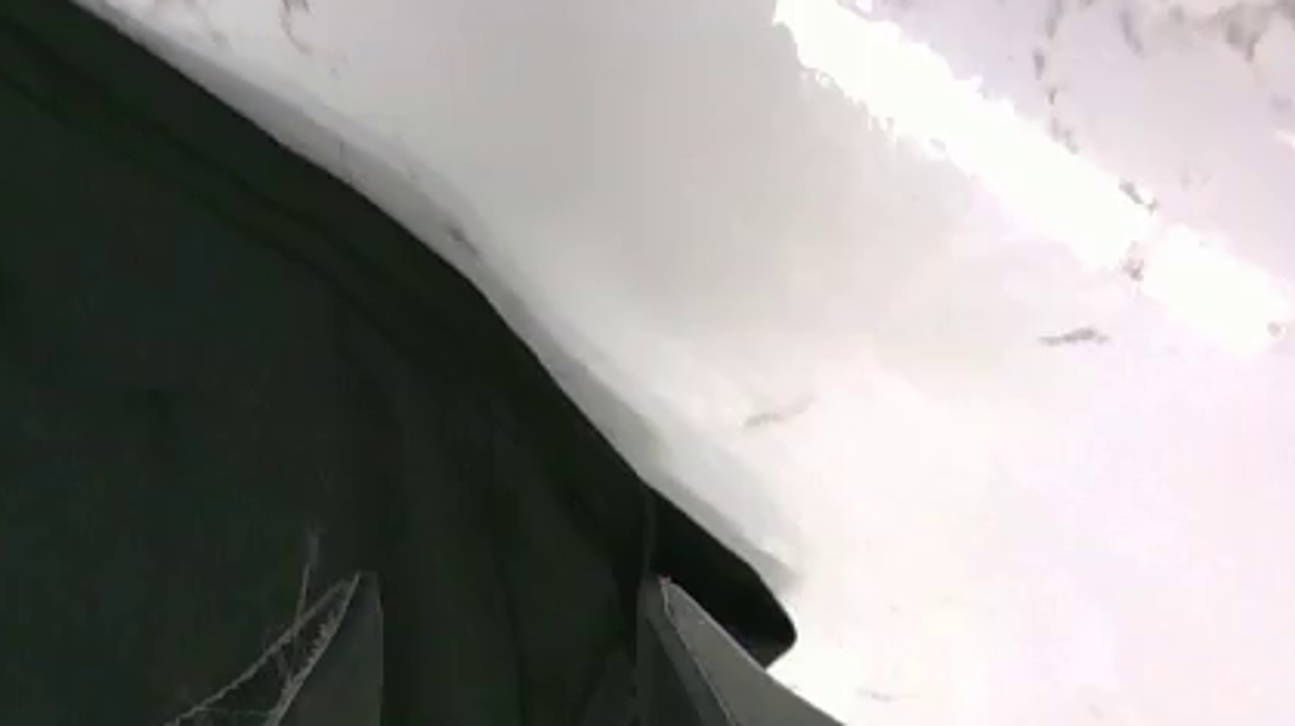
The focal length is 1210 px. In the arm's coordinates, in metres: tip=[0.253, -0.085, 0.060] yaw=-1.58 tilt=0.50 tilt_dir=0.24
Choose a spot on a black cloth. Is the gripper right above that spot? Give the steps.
Black cloth: at (4, 409)
Where the gripper would land: (547, 460)
Gap right in the image ≈ -0.090 m
Gap up in the image ≈ 0.005 m
Image right, in the arm's axes = (cos(yaw), sin(yaw)) = (cos(-1.58), sin(-1.58)) = (-0.009, -1.000)
Image up, in the arm's axes = (-sin(yaw), cos(yaw)) = (1.000, -0.009)
Move = gap right · image right + gap up · image up = -0.090 · (-0.009, -1.000) + 0.005 · (1.000, -0.009) = (0.006, 0.090) m
Goal = tip + move = (0.253, -0.085) + (0.006, 0.090) = (0.259, 0.005) m
Length of the move = √(0.006² + 0.090²) = 0.090 m
Lined up (within 0.02 m)? 0.090 ≥ 0.02, so no
